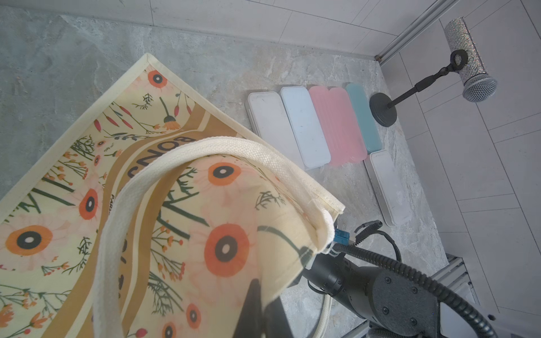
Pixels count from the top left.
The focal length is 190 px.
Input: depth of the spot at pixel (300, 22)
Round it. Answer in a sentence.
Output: The spot at pixel (300, 22) has a depth from the camera of 20in.
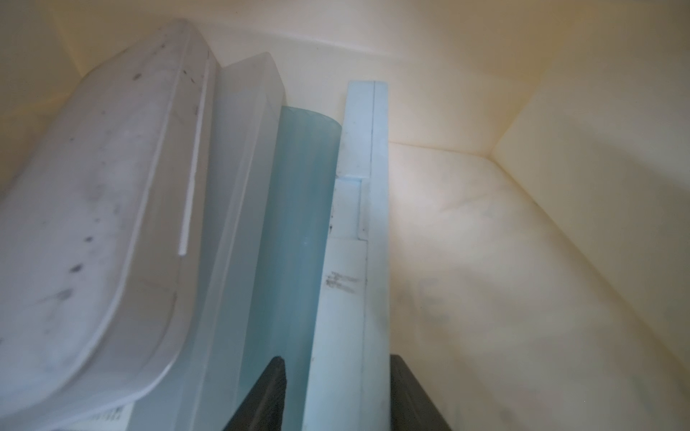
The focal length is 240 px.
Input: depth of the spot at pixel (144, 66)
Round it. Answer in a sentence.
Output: The spot at pixel (144, 66) has a depth from the camera of 5in.
